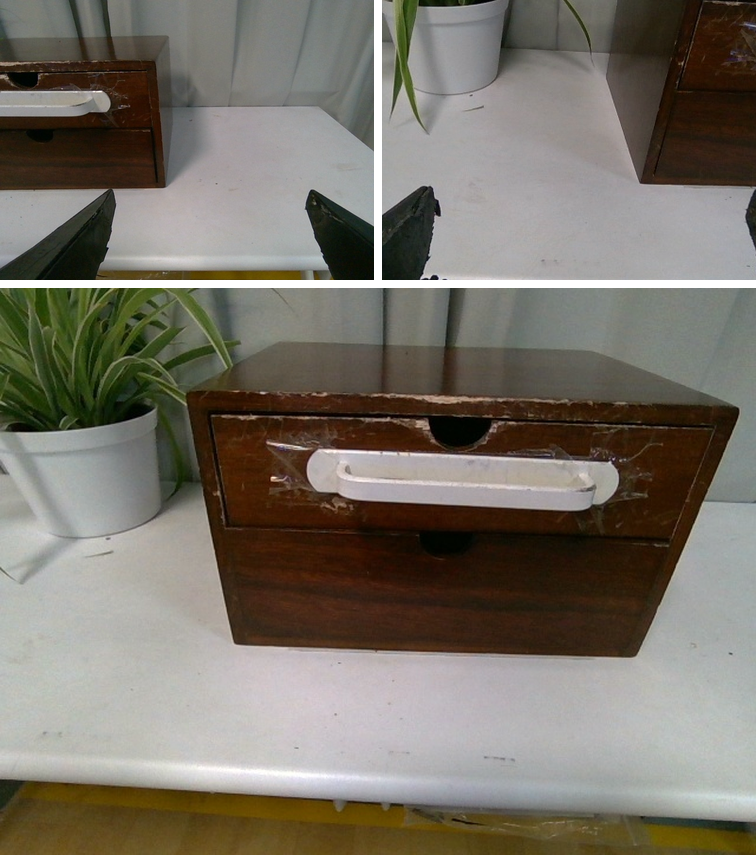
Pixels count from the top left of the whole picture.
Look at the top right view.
Q1. Camera-to-potted plant near (449, 43) range in inches?
A1. 19.0

Q2. Find how much deeper the surface at (384, 125) is than the surface at (651, 140) in this image. I need it in inches.
A2. 3.8

Q3. Camera distance of the surface at (566, 234) in inches?
A3. 13.7

Q4. From this vantage point, how far off is the surface at (727, 130) in inches?
A4. 14.7

Q5. What distance is the surface at (576, 168) from the camera at in inches?
A5. 16.9

Q6. Camera-wise, the surface at (655, 256) or the surface at (494, 33), which is closer?
A6. surface at (655, 256)

